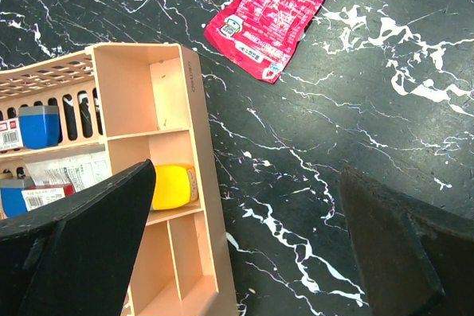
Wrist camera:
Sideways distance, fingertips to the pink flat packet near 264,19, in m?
Something like 0.016 meters right.
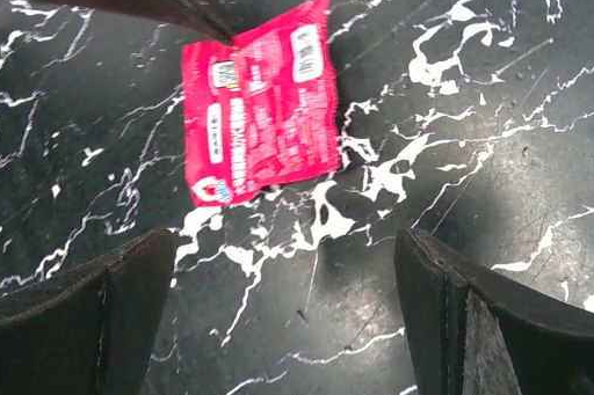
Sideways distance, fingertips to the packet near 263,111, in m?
Something like 0.011 meters left.
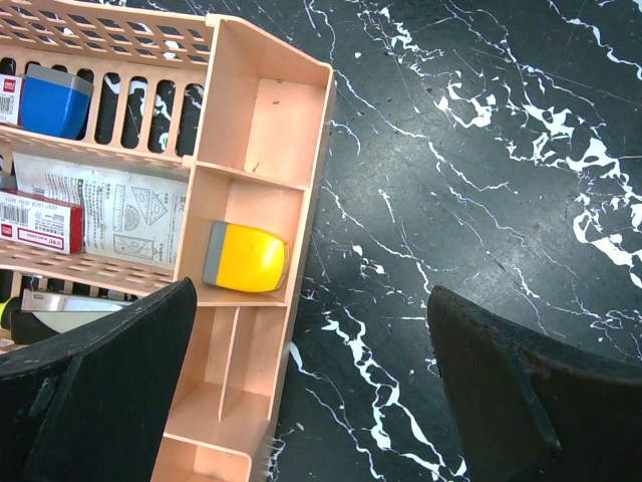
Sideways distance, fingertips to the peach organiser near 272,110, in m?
Something like 0.031 meters left.
